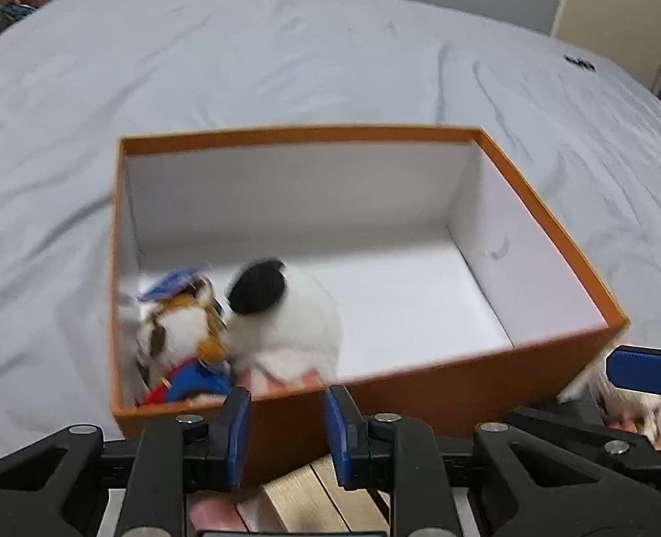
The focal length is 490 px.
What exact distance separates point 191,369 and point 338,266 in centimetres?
19.3

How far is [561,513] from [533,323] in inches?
12.98

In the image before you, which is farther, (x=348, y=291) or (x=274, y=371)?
(x=348, y=291)

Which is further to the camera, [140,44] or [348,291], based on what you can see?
[140,44]

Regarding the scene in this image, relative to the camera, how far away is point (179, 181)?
1.173 ft

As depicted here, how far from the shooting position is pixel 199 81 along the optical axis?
0.637 metres

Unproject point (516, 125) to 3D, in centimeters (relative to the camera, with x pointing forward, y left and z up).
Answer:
(69.4, -28.7, 21.9)

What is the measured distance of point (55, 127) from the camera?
0.518 meters

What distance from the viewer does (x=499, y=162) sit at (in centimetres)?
38.6

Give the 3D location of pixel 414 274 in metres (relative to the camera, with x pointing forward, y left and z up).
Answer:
(0.428, -0.074, -0.005)

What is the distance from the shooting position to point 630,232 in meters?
0.562

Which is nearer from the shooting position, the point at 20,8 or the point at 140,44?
the point at 140,44

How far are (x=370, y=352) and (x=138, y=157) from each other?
0.223m

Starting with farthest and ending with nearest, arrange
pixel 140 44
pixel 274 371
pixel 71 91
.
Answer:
1. pixel 140 44
2. pixel 71 91
3. pixel 274 371

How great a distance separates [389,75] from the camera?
0.734 meters

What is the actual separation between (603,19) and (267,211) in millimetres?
2158

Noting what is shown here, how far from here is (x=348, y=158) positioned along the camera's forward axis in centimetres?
39.3

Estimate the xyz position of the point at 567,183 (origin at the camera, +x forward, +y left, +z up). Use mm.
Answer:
(608, -325, 117)

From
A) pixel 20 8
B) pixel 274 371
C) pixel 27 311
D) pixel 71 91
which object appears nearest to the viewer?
pixel 274 371

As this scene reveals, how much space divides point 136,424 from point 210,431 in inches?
4.04

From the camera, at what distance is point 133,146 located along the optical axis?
324mm

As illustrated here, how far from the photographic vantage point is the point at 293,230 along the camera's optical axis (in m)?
0.433

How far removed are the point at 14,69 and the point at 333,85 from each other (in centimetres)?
52.5
